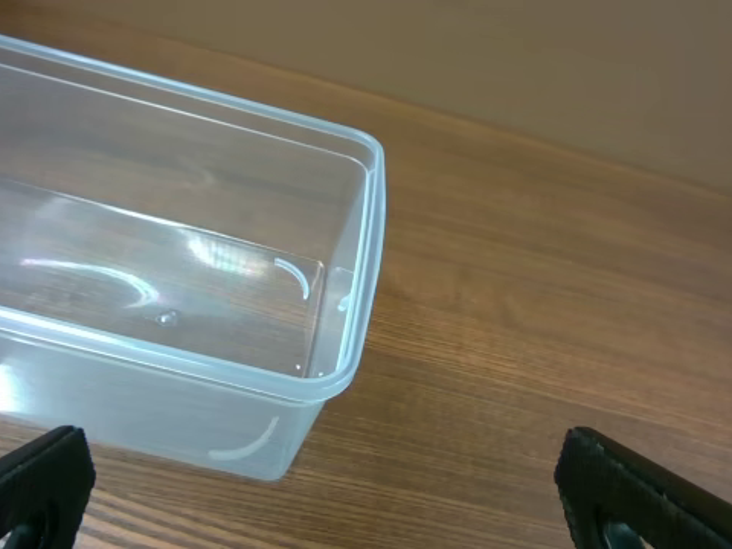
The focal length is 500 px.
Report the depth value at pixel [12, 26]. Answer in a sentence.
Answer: That's 49.1 centimeters.
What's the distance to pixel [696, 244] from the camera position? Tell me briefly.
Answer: 51.3 centimeters.
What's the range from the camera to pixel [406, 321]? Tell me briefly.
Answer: Close to 33.0 centimeters.
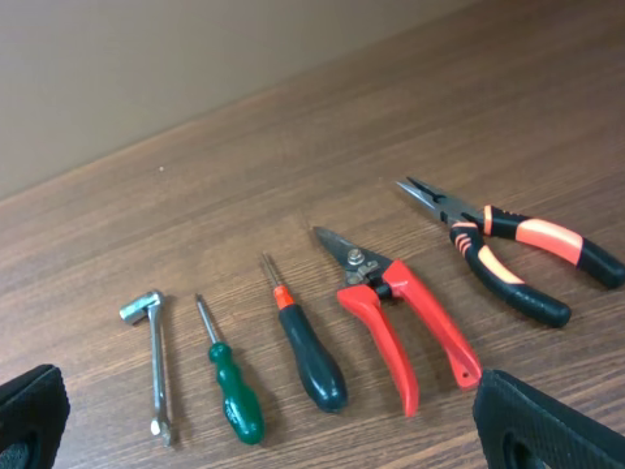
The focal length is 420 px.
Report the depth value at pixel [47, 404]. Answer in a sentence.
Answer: That's 8.2 centimeters.
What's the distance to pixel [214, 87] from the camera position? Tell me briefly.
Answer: 57.8 centimeters.
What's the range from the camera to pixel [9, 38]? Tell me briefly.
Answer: Close to 46.1 centimeters.
